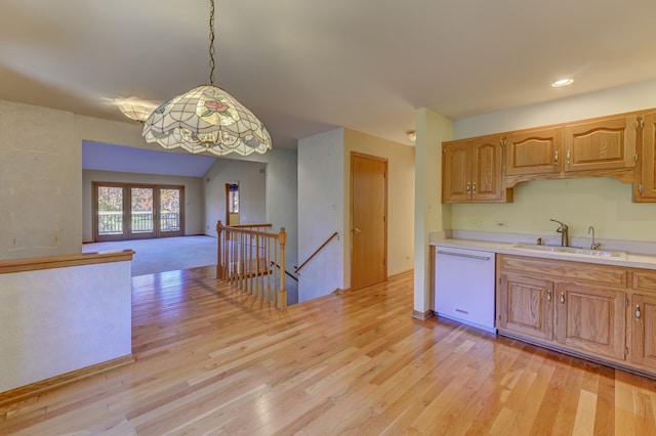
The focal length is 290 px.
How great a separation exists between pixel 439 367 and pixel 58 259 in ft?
9.89

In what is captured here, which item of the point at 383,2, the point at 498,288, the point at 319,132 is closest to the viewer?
the point at 383,2

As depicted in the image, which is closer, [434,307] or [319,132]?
[434,307]

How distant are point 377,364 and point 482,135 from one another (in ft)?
9.19

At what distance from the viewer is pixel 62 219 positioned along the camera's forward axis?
11.9 feet

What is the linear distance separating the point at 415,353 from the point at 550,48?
260 centimetres

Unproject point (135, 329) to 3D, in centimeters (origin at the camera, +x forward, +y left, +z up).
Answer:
(302, 201, -116)

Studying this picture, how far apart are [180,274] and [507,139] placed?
5.46 meters

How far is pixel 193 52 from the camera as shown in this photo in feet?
7.11

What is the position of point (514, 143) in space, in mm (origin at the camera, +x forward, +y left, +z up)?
(3020, -1948, 778)

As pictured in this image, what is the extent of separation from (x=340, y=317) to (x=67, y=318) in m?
2.46

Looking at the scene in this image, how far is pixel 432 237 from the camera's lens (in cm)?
344

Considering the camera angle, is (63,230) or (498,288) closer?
(498,288)

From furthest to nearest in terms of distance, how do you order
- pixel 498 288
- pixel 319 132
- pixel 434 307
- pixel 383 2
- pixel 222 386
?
pixel 319 132
pixel 434 307
pixel 498 288
pixel 222 386
pixel 383 2

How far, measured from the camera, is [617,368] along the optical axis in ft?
7.68

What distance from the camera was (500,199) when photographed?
3125 millimetres

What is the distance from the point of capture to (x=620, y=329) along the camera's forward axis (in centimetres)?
230

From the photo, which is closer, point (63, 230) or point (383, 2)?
point (383, 2)

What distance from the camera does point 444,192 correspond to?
141 inches

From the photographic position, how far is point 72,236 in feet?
12.1

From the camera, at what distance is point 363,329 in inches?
121

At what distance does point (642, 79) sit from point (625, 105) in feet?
0.73

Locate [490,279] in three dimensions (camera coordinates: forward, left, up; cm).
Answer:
(296, -167, -64)
